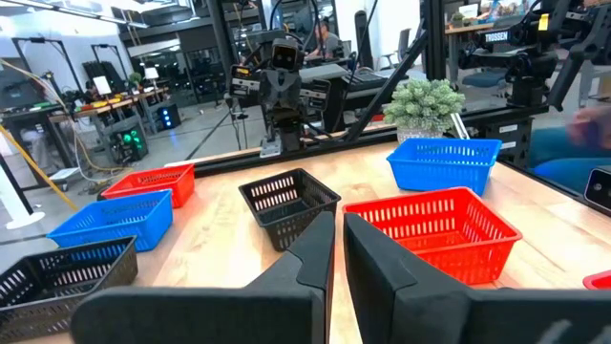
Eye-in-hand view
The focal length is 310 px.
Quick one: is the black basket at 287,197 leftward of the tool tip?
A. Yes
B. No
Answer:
A.
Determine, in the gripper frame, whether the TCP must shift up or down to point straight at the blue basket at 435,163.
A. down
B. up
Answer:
A.
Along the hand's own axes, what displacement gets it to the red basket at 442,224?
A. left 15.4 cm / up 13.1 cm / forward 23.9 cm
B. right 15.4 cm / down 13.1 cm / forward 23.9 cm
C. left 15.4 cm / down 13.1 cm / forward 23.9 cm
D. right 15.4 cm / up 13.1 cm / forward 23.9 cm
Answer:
B.
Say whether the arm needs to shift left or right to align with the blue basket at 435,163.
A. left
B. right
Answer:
B.
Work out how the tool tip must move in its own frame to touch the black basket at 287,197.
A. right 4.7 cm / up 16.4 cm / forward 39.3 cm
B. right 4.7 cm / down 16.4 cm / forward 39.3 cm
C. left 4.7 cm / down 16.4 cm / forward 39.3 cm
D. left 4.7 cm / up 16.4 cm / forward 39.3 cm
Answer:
C.
